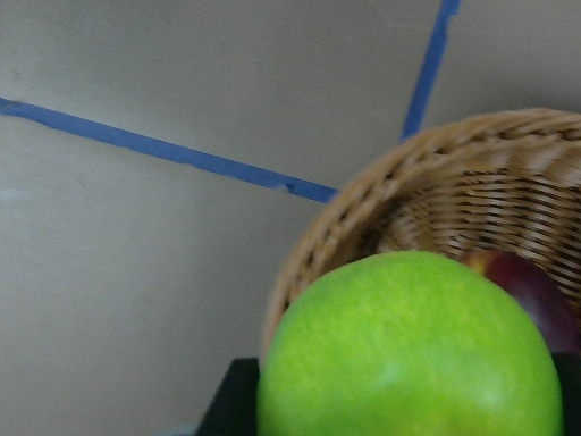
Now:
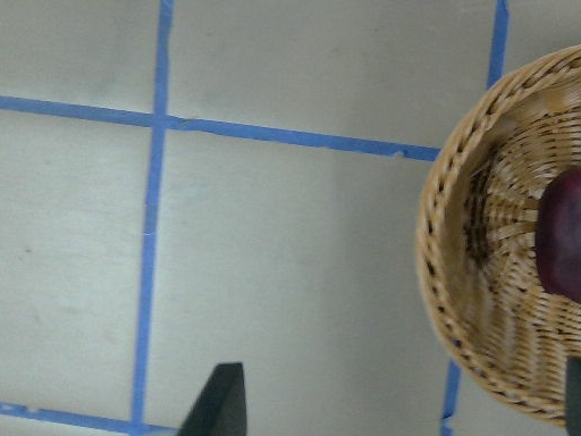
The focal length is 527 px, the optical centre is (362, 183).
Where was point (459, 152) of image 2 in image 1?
[342, 220]
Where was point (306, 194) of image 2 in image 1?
[159, 219]
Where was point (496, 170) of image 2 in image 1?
[395, 228]
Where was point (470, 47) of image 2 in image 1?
[390, 71]
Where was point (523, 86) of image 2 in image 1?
[439, 152]
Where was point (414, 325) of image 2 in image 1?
hidden
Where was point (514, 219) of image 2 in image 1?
hidden
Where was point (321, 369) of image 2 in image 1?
[153, 426]
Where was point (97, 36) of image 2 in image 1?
out of view
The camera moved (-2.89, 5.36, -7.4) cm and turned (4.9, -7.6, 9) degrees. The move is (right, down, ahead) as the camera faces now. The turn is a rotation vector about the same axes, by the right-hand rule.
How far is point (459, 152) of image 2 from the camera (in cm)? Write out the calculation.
In image 1: (342, 220)
Lens distortion: small
With the camera's turn undone = (342, 220) rotated by (-4.9, 7.6, -9) degrees = (422, 263)
Disparity in y = 263 - 152 = 111 px
Pixels from centre = 263 - 183 = 80 px
Depth = (focal length * move down - pixels from centre * move ahead) / disparity = (527 * 5.36 - 80 * (-7.4)) / 111 = (2824.72 - (-592)) / 111 = 3416.72 / 111 = 30.8 cm
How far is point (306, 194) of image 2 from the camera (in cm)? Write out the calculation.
In image 1: (159, 219)
Lens distortion: small
With the camera's turn undone = (159, 219) rotated by (-4.9, 7.6, -9) degrees = (245, 287)
Disparity in y = 287 - 194 = 93 px
Pixels from centre = 287 - 183 = 104 px
Depth = (focal length * move down - pixels from centre * move ahead) / disparity = (527 * 5.36 - 104 * (-7.4)) / 93 = (2824.72 - (-769.6)) / 93 = 3594.32 / 93 = 38.6 cm
